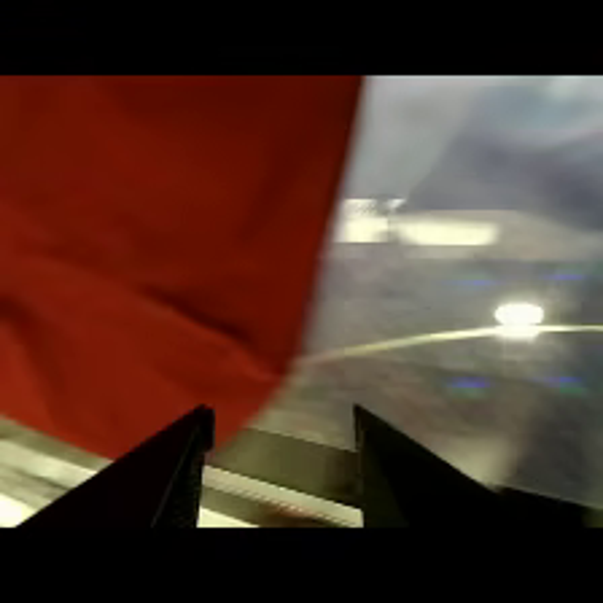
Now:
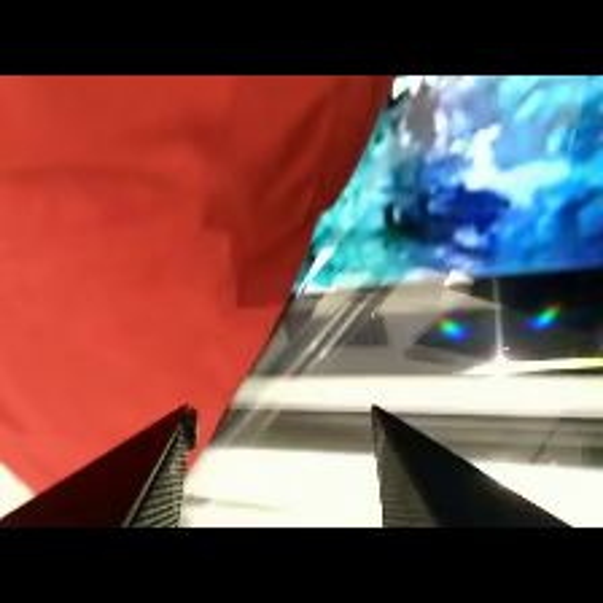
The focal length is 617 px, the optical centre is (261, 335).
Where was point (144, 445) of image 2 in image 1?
on the gripper
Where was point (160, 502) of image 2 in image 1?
on the gripper
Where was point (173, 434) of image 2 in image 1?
on the gripper
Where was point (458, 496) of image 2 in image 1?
on the gripper
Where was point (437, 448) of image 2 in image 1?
on the gripper
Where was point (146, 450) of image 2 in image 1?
on the gripper
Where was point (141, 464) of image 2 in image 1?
on the gripper
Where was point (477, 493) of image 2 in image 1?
on the gripper
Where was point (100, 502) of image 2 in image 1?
on the gripper
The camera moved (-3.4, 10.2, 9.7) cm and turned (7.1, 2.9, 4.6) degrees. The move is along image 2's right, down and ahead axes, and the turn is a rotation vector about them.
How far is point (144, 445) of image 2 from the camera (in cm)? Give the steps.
In image 1: it moves with the camera, so can't triangulate
Depth: about 13.8 cm
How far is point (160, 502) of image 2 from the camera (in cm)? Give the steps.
In image 1: it moves with the camera, so can't triangulate
Depth: about 13.5 cm
